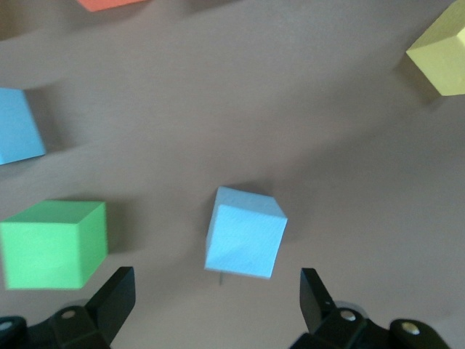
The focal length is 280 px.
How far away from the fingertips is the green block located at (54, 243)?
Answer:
15.1cm
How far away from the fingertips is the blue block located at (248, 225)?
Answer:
7.7cm
